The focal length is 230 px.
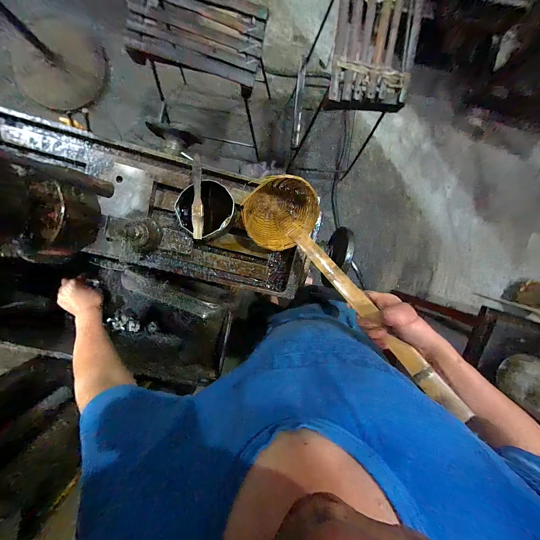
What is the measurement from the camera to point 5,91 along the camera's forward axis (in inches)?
47.16

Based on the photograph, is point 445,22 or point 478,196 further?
point 478,196

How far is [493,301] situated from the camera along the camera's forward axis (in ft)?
4.59

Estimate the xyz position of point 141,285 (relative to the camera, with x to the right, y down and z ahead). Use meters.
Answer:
(-0.266, 0.031, 0.471)

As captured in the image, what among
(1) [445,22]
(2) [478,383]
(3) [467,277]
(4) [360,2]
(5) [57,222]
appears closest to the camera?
(5) [57,222]

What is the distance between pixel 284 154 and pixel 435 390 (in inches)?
53.06

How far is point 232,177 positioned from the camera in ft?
1.63

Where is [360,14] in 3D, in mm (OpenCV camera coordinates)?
(258, -725, 645)

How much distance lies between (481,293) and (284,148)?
154.5 cm

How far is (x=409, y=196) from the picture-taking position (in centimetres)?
142.4

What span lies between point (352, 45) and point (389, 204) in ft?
2.93

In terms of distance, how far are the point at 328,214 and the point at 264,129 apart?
61.6cm

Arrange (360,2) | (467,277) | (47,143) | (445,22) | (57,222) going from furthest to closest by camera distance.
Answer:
(467,277) → (445,22) → (360,2) → (47,143) → (57,222)

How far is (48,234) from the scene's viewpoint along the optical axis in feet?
0.92

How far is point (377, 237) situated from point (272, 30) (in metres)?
1.33

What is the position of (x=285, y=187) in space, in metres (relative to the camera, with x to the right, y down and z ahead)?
(0.033, -0.170, 0.467)

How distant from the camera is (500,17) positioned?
106.0cm

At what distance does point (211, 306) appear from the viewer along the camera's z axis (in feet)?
1.60

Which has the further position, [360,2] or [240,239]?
[360,2]

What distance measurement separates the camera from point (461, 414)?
29.4 cm

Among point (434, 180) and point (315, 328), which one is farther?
point (434, 180)

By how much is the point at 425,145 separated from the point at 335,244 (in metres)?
1.31

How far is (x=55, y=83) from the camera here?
47.25 inches
